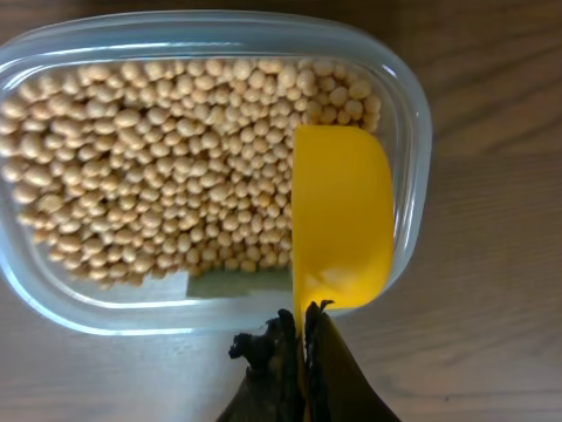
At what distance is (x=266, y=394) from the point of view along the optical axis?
64mm

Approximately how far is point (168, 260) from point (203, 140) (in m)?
0.06

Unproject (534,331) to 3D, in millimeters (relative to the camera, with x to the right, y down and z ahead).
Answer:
(201, 95, 294)

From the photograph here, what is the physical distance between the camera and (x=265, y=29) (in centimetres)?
11.7

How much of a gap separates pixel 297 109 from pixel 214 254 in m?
0.07

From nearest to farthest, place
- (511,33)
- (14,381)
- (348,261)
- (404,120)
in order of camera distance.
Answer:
(348,261), (404,120), (511,33), (14,381)

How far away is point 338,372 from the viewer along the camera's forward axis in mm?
66

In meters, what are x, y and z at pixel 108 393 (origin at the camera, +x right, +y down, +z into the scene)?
(-0.126, 0.133, 0.279)

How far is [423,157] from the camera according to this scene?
0.456ft

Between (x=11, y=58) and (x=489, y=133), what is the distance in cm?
22.3

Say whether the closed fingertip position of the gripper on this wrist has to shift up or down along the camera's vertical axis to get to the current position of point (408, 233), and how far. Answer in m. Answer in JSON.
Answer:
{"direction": "up", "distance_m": 0.025}

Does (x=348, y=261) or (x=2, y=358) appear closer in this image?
(x=348, y=261)

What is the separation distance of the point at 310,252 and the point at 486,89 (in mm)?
158

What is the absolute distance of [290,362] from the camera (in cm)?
7.3

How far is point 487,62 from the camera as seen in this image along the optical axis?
19.5cm

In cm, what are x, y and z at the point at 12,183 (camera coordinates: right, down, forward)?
(-9.4, -1.0, 13.4)

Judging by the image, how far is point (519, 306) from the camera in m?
0.28

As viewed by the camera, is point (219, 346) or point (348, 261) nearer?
point (348, 261)

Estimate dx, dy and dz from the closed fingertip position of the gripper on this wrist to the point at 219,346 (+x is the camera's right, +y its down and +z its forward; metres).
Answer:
(-0.045, 0.061, 0.174)

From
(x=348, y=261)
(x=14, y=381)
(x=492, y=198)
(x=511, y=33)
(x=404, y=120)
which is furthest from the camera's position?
(x=14, y=381)

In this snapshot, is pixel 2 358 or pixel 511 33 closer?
pixel 511 33

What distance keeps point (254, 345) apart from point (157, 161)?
9.4cm

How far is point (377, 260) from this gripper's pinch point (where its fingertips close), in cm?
3.8

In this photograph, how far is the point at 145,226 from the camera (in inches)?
6.38

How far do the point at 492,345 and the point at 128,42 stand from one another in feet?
1.05

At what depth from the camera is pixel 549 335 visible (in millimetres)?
298

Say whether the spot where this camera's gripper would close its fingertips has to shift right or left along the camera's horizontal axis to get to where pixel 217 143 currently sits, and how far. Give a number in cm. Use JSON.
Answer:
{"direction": "left", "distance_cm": 2.7}
